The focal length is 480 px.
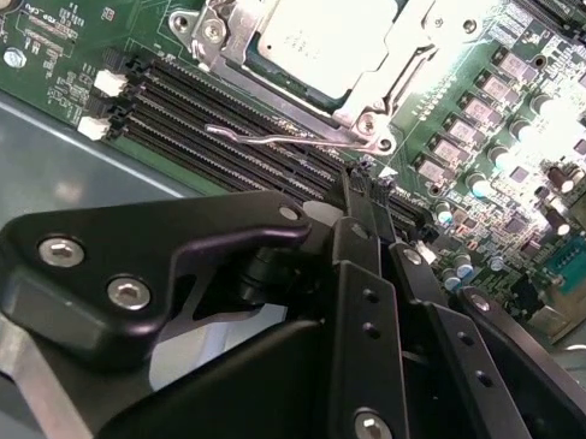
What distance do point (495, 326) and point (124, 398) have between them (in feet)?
0.265

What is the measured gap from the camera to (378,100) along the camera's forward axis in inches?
7.48

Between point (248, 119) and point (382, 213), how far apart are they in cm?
8.2

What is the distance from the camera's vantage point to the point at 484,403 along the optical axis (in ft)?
0.249

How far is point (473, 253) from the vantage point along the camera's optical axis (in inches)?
8.94

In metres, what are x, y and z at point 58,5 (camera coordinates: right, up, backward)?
(-0.088, 0.081, -0.184)

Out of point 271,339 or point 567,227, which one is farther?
point 567,227

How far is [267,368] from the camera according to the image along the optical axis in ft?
0.255

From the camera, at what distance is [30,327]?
7.3 cm

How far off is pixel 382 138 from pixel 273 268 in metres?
0.109

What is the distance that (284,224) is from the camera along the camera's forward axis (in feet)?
0.360

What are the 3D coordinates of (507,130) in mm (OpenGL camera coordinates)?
(90, 38, -195)

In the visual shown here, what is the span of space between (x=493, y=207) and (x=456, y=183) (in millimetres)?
22

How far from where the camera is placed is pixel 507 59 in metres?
0.175

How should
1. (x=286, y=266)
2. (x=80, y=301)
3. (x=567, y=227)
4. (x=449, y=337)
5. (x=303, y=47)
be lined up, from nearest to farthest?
(x=80, y=301) < (x=449, y=337) < (x=286, y=266) < (x=303, y=47) < (x=567, y=227)

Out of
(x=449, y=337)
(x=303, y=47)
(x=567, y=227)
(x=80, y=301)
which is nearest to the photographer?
(x=80, y=301)

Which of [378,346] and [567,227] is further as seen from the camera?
[567,227]

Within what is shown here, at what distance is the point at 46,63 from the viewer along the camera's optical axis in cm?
19.6

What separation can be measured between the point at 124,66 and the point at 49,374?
138 millimetres

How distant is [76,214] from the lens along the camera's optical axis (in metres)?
0.084

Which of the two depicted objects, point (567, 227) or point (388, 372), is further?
point (567, 227)

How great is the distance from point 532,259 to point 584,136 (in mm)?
64

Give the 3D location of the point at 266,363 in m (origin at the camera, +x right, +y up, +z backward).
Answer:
(-0.004, -0.024, -0.079)
